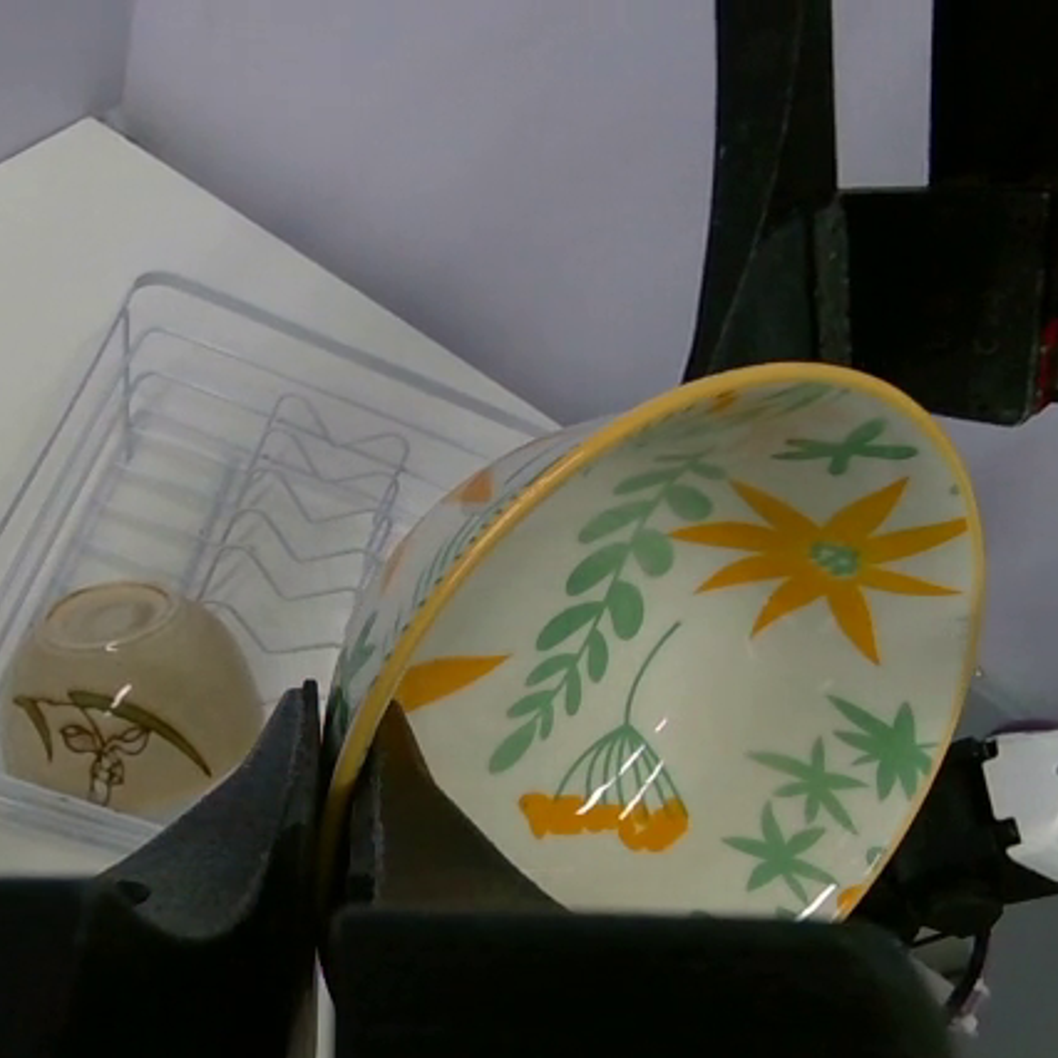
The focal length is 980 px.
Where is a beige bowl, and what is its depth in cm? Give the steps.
Position in the image: (132, 709)
Edges: (101, 802), (170, 595)
Apparent size = sqrt((170 - 101)^2 + (802 - 595)^2) = 218 px
Physical size: about 9.2 cm
Distance = focal length * physical size / apparent size = 980 * 9.2 / 218 = 41.4 cm
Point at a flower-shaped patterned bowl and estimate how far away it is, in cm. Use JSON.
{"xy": [674, 644], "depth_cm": 18.0}
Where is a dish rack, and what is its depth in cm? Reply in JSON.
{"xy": [237, 460], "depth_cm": 63.4}
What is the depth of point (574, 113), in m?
0.648
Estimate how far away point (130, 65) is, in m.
0.769
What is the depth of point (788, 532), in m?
0.161
